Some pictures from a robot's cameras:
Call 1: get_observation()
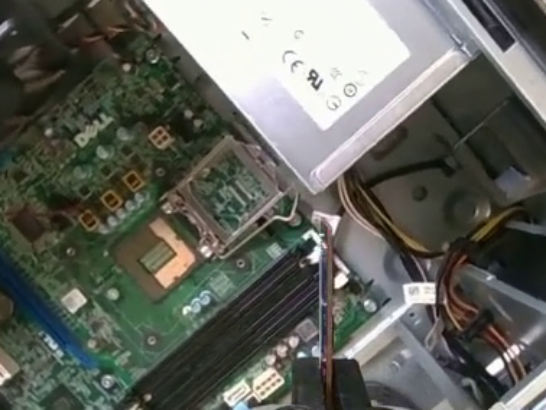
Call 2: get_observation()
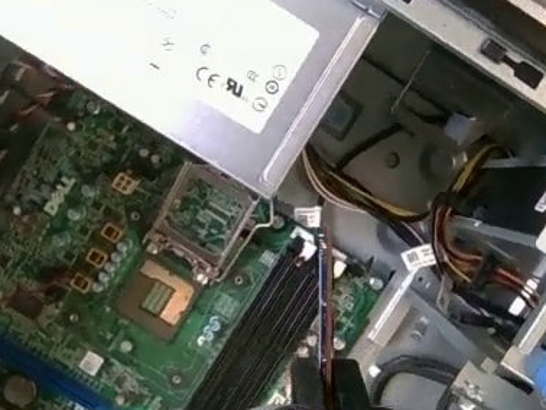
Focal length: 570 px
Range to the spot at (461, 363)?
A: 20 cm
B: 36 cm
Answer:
B
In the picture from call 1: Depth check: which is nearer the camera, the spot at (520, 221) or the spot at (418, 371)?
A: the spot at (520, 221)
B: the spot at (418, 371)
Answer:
A
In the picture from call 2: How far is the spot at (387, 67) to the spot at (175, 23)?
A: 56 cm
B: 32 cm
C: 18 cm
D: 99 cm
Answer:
C
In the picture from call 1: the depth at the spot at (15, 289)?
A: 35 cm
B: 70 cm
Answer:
A
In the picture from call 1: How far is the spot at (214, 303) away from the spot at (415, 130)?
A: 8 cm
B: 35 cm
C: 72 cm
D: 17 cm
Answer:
D
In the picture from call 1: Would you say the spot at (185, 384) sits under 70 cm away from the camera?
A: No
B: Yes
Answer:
B
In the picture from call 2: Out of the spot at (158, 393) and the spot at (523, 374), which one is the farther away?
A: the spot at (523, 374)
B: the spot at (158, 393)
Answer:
B
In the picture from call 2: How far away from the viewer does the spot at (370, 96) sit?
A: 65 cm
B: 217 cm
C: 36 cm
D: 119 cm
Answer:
C
